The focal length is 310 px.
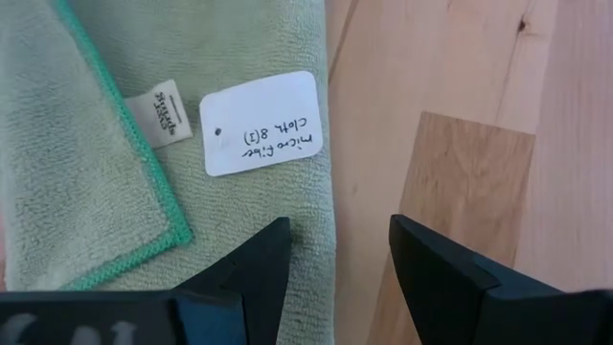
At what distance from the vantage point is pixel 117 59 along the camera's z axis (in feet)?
0.50

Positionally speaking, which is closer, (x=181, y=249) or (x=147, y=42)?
(x=181, y=249)

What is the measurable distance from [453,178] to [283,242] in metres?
0.08

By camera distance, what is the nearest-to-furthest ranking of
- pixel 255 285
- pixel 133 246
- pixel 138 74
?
pixel 255 285, pixel 133 246, pixel 138 74

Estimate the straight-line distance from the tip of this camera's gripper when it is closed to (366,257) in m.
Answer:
0.02

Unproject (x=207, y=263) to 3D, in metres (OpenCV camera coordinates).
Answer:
(-0.040, 0.034, 0.120)

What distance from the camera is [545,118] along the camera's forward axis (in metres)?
0.13

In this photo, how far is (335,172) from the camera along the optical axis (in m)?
0.13

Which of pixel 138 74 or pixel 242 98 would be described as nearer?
pixel 242 98

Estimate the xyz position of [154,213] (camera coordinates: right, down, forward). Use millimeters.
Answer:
(-60, 14, 120)

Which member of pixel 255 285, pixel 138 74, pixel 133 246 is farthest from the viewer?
pixel 138 74

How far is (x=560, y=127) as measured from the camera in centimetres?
12.5

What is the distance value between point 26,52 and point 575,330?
207 millimetres

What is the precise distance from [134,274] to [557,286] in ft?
0.53

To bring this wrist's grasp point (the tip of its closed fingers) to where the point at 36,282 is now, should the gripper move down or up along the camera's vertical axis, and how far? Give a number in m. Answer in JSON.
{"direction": "down", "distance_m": 0.023}

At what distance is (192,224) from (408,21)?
131mm

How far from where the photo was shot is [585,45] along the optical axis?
13.1cm

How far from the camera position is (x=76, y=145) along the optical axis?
13.0 centimetres

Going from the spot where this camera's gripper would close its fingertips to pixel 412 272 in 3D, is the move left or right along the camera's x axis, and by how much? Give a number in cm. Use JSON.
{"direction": "right", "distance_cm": 1.9}

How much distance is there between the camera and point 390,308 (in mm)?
118

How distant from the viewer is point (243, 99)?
128mm

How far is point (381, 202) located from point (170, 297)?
10.2 centimetres

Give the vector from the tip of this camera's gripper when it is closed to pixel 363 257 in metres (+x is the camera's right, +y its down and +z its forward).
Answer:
(0.011, 0.013, 0.013)

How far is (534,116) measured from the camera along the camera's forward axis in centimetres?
12.7

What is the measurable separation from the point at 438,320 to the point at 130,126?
0.13 metres

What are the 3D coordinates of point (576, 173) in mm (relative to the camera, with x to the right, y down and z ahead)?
(105, -1, 120)

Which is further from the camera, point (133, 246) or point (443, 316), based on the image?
point (133, 246)
